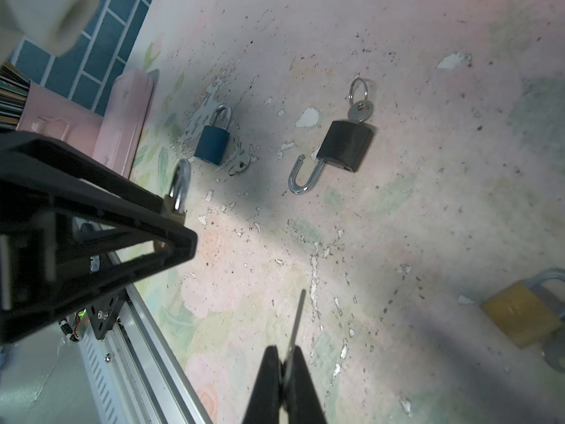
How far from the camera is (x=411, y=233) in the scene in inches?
5.75

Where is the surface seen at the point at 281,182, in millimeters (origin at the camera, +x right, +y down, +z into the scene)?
(0, -23, 208)

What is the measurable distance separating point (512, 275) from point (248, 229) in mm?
176

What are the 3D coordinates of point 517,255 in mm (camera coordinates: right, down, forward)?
(116, 20, 119)

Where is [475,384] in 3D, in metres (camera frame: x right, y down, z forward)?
(0.096, 0.080, 0.116)

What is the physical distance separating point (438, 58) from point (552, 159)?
0.286 feet

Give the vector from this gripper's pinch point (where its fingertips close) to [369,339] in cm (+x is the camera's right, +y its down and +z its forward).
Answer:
(5.5, 1.9, 5.3)

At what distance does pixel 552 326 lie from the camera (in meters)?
0.103

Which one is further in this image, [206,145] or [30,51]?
[30,51]

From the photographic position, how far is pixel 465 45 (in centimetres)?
15.5

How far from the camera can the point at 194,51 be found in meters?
0.345

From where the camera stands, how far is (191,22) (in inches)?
14.48

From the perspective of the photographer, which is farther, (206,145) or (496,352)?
(206,145)

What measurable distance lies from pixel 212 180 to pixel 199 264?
0.279 feet

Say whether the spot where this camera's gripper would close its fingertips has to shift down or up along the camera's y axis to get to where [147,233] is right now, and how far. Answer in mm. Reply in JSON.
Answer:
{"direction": "up", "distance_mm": 44}

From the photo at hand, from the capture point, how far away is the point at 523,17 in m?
0.141

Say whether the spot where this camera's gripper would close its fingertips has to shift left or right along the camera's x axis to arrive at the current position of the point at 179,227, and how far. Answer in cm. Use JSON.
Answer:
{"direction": "left", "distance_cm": 5.2}

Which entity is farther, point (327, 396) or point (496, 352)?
point (327, 396)

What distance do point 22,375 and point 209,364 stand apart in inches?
20.37

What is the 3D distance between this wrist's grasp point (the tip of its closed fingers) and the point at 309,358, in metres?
0.083

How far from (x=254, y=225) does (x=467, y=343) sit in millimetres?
160

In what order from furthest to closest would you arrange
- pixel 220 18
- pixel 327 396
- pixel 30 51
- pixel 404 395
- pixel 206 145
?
pixel 30 51
pixel 220 18
pixel 206 145
pixel 327 396
pixel 404 395

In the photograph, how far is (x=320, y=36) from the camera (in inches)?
8.73

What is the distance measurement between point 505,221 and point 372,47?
14.7cm

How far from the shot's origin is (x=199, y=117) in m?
0.301

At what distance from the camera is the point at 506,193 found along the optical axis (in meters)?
0.127

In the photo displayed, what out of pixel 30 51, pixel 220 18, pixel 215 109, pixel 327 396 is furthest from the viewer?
pixel 30 51
